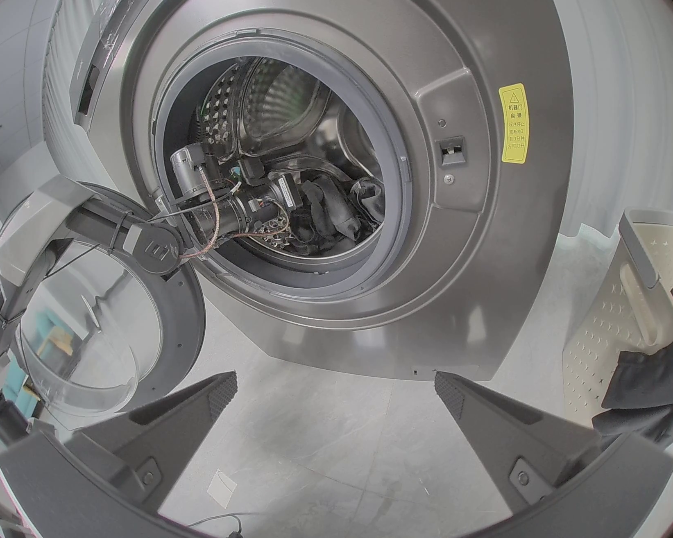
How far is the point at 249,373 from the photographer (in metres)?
0.57

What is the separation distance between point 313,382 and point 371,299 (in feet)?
1.13

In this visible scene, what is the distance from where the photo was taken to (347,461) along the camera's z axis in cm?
33.6

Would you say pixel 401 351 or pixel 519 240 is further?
pixel 401 351

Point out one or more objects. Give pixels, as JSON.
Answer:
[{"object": "cream laundry basket", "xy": [633, 297]}]

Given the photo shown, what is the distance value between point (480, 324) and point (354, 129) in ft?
1.32

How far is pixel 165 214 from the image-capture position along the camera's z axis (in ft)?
0.89

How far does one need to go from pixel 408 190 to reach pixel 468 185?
0.05 meters

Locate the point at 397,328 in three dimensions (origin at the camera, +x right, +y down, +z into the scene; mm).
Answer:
(90, 88, 301)

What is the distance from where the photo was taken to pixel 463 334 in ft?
0.88

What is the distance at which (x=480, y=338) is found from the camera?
0.867 ft

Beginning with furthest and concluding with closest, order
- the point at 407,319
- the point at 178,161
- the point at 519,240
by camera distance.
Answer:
the point at 407,319
the point at 178,161
the point at 519,240

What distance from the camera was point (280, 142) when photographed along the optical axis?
0.44 meters

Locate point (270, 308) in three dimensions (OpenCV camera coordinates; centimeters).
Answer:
(-12.3, 7.3, 38.5)

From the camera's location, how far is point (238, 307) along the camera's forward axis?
41.6 cm

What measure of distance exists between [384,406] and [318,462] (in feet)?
0.61

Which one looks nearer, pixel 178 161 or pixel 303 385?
pixel 178 161

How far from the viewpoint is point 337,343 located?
39.1cm
